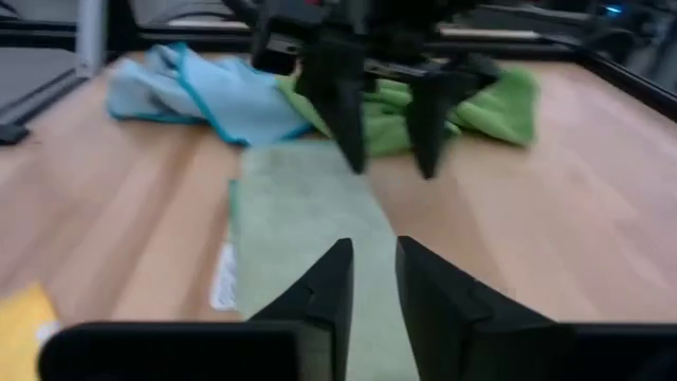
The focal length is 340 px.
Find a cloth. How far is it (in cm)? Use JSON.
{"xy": [184, 89], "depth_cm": 33.6}
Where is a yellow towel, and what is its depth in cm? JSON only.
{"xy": [29, 324], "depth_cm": 17.7}
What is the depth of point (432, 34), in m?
0.237
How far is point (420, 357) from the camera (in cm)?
8.3
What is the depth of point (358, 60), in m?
0.207
